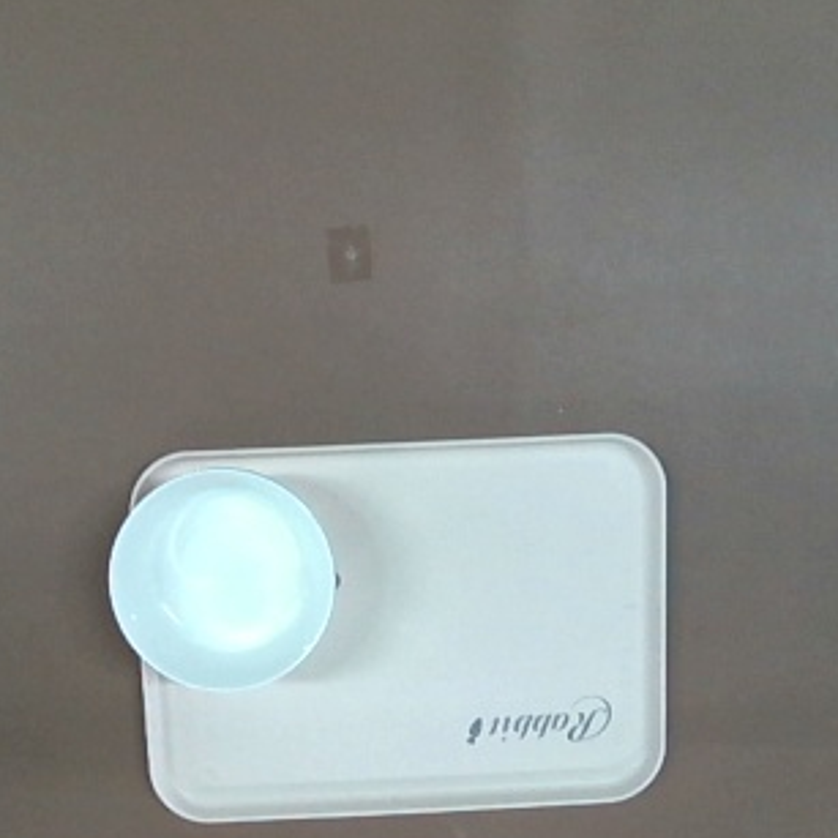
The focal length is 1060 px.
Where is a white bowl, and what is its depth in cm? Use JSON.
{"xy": [225, 577], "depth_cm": 59.6}
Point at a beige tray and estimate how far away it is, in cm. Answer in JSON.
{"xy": [533, 599], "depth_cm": 61.8}
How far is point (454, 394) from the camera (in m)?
0.60
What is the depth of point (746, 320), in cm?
59.8
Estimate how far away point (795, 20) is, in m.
0.57
